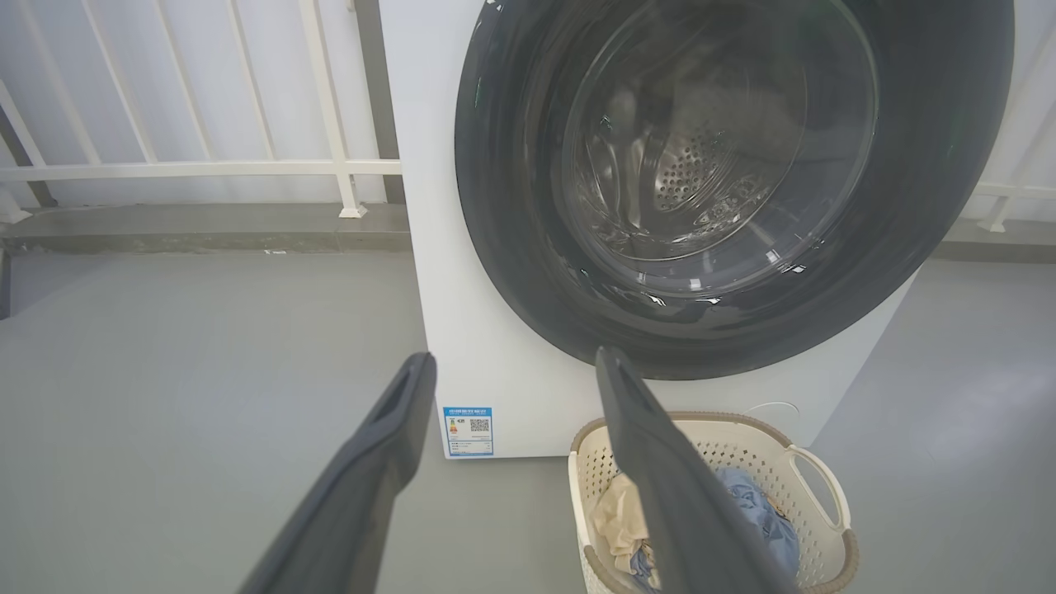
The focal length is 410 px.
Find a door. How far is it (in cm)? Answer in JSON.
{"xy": [511, 248], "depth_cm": 38.8}
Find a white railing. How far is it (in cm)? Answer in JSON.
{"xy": [207, 167], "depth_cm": 100.3}
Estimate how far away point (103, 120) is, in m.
0.915
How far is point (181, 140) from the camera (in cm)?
97.8
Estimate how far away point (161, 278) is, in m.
0.987
